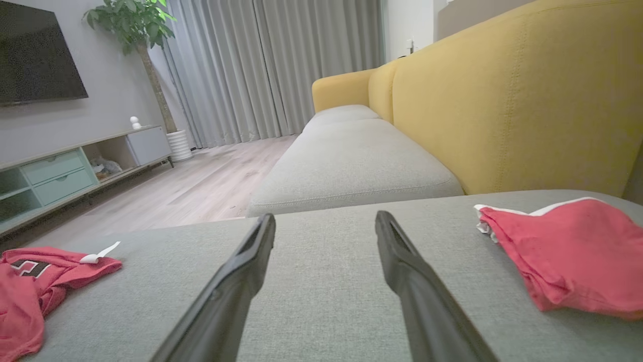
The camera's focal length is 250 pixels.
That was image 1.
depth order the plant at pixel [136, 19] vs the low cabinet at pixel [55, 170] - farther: the plant
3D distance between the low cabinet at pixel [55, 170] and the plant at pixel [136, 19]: 1.84 meters
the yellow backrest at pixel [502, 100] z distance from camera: 0.48 meters
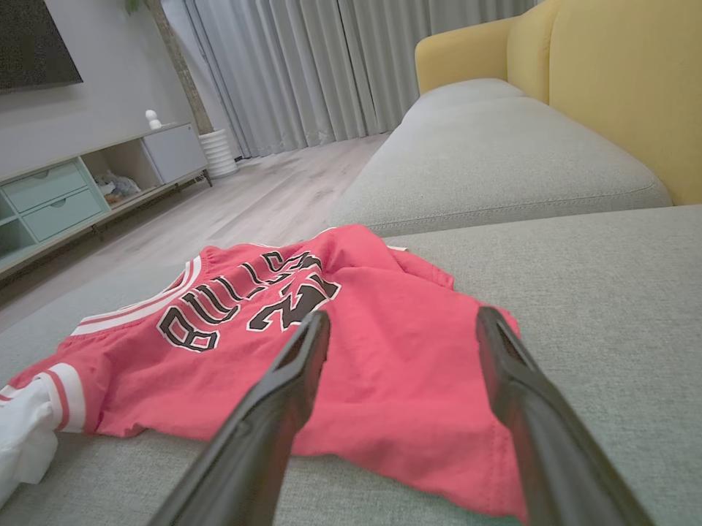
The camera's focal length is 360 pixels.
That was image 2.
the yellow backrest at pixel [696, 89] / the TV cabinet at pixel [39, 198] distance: 2.59 meters
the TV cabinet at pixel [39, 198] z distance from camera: 2.03 meters
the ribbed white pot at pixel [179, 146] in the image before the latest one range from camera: 3.08 meters
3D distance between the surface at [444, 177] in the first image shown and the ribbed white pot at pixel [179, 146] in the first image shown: 3.30 meters
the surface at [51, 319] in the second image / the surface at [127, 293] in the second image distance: 0.10 meters
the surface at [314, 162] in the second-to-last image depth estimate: 0.78 meters
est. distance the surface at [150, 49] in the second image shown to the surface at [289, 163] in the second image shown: 1.35 meters
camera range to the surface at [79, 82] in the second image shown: 2.51 meters
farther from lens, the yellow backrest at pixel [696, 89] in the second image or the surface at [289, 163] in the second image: the surface at [289, 163] in the second image
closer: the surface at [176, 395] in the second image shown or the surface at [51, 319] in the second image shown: the surface at [176, 395] in the second image shown
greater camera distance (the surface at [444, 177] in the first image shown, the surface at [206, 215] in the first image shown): the surface at [206, 215] in the first image shown
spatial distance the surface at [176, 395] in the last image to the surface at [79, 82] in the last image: 3.01 meters
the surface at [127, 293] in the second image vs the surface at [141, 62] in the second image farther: the surface at [141, 62] in the second image
